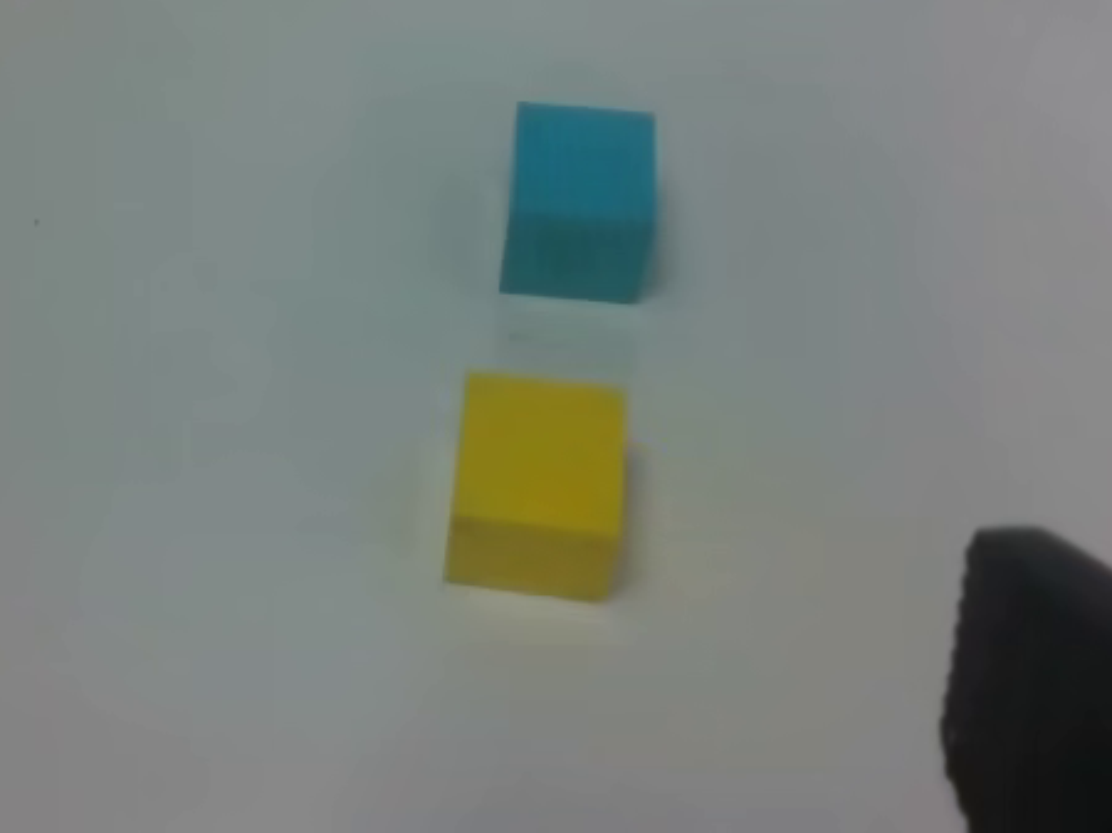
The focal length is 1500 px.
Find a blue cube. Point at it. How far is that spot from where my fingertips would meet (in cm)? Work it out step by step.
Where the fingertips would meet: at (387, 616), depth ≈ 12.0 cm
Blue cube: at (579, 198), depth ≈ 40.6 cm
Ahead = object depth - fingertip depth = 40.6 - 12.0 = 28.6 cm
Right of the fingertips ≈ 5.8 cm
Down from the fingertips ≈ -4.1 cm
Total distance = √(ahead² + right² + down²) = √(28.6² + 5.8² + (-4.1)²) = 29.5 cm
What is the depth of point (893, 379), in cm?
41.2
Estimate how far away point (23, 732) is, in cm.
34.9
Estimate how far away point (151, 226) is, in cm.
44.4
